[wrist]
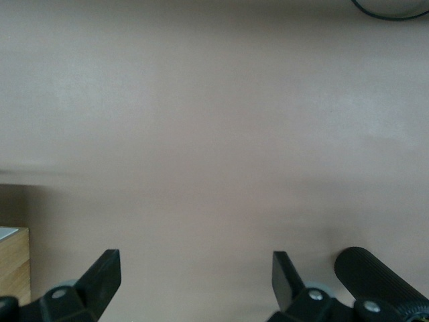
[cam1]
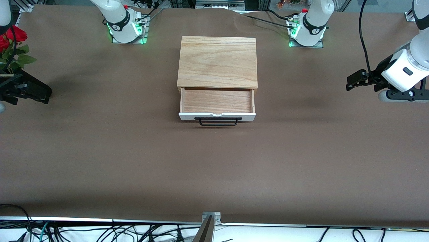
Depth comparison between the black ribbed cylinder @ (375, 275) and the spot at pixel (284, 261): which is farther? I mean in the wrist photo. The black ribbed cylinder @ (375, 275).
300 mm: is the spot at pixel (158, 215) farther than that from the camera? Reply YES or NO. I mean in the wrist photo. YES.
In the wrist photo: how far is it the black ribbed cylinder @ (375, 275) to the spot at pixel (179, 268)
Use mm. 410 mm.
